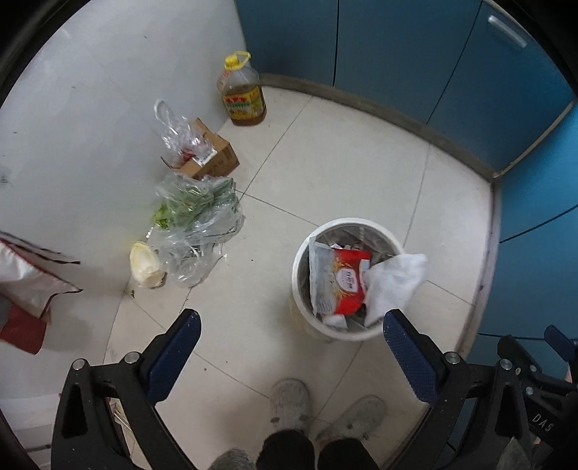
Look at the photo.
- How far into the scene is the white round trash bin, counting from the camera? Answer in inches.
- The white round trash bin sits about 17.7 in away.
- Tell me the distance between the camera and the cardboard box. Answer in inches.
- About 27.1 in.
